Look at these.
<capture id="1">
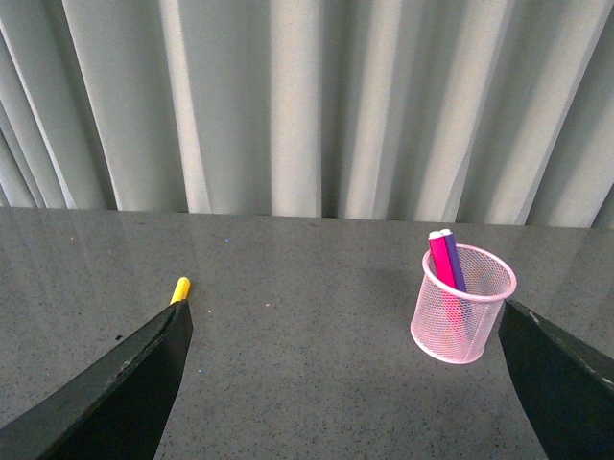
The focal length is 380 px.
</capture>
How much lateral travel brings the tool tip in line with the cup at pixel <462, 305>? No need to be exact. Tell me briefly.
From here, 14 centimeters right.
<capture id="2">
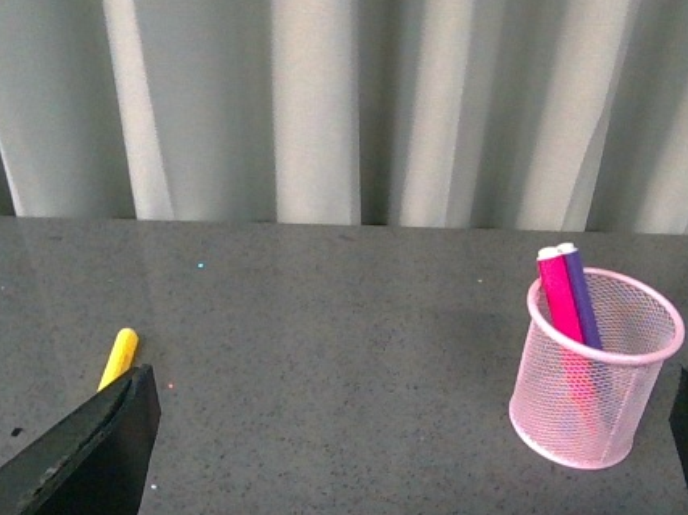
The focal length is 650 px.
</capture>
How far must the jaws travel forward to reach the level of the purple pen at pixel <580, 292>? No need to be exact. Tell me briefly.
About 24 centimeters.
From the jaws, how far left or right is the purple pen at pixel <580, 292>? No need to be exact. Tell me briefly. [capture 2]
My estimate is 13 centimeters right.
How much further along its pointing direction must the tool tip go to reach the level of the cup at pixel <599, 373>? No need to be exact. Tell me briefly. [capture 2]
20 centimeters or so.
